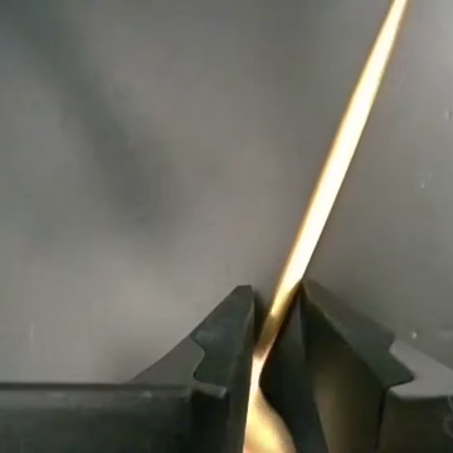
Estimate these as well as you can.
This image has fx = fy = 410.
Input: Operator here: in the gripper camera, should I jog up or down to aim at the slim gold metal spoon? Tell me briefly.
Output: I'd say down.
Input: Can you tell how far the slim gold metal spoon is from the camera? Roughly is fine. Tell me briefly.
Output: It's 4 inches away.
